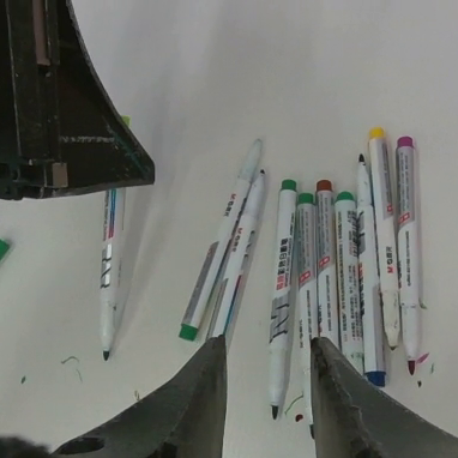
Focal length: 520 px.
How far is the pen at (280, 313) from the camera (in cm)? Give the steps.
Real span ~ 13.4 cm
Edge pixels: (276, 417), (286, 180)
Apparent span = sqrt((286 - 276)**2 + (417 - 180)**2) = 237 px
Distance from the camera = focal length * real span / apparent span = 520 * 13.4 / 237 = 29.4 cm
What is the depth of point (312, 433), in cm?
26.1
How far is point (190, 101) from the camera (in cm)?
34.1
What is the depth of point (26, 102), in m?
0.19
